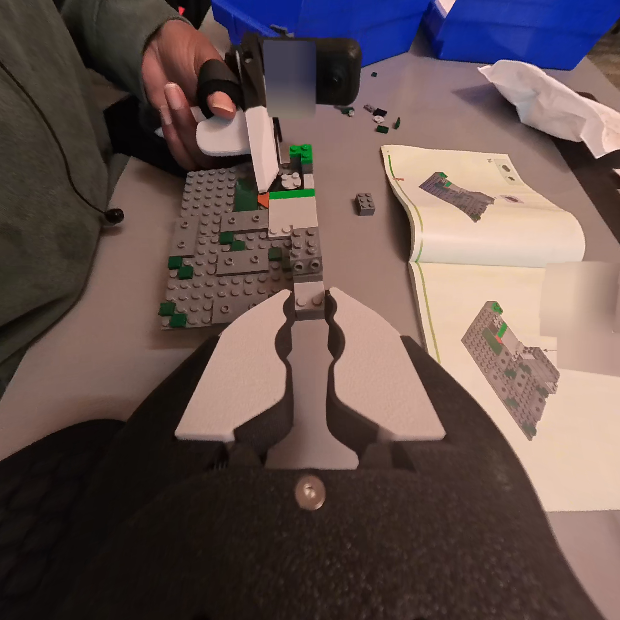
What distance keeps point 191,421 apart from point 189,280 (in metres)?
0.12

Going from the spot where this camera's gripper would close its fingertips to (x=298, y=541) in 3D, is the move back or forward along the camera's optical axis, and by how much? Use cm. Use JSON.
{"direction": "back", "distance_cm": 10.1}

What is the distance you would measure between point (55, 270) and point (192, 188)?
4.53 inches

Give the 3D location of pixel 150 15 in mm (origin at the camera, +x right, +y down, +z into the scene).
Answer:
(-133, -246, 217)

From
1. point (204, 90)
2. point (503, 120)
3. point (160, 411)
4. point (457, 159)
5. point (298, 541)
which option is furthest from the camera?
point (503, 120)

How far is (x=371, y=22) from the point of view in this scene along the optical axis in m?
0.38

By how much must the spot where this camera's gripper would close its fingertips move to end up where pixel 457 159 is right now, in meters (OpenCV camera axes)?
(0.193, -0.189, 0.196)

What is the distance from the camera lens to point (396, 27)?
420 mm

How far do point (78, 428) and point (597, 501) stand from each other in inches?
13.45

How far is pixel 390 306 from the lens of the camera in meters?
0.23

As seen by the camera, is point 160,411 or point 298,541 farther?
point 160,411

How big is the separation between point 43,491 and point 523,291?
38.4 centimetres

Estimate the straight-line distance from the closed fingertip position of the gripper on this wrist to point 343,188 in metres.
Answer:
0.21

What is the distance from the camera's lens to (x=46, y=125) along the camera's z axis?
188mm

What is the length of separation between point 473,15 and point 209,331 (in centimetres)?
63.2

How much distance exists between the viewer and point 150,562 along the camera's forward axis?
1.62 inches

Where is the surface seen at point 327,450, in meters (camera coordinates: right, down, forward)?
(0.012, 0.097, 0.180)

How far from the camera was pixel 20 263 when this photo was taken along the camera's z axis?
0.550 feet

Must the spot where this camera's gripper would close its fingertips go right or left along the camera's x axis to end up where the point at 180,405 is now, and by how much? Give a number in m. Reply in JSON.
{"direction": "left", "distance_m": 0.035}

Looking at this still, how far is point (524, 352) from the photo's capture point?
22.1cm

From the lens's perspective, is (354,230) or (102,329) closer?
(102,329)

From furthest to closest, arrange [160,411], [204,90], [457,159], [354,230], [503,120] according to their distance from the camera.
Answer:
[503,120]
[457,159]
[354,230]
[204,90]
[160,411]

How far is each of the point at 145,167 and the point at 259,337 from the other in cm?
31.0

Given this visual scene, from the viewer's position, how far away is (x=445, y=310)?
0.765ft

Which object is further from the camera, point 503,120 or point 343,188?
point 503,120

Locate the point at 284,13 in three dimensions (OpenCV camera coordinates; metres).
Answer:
(-0.045, -0.534, 0.468)

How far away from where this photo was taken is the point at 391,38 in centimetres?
43.1
